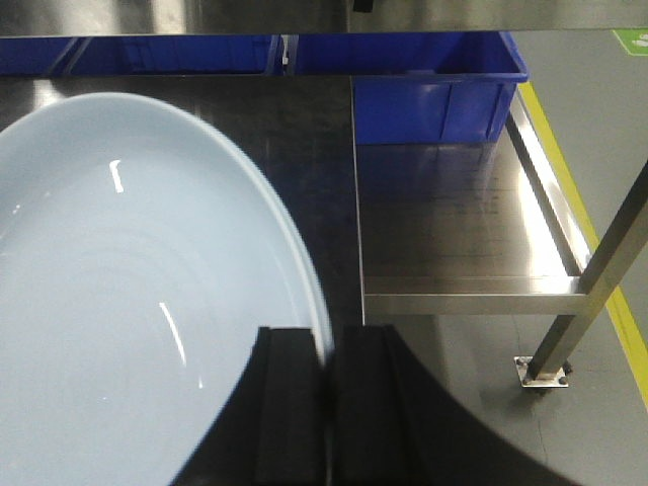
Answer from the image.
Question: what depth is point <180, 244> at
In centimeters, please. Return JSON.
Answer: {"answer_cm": 18}

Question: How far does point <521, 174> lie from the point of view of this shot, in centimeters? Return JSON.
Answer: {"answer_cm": 107}

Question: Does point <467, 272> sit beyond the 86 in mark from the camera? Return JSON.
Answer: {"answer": false}

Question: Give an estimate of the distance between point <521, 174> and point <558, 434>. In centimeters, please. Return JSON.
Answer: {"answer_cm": 56}

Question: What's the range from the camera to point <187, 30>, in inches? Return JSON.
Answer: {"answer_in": 19}

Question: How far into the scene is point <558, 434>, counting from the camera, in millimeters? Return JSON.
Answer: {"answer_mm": 1082}

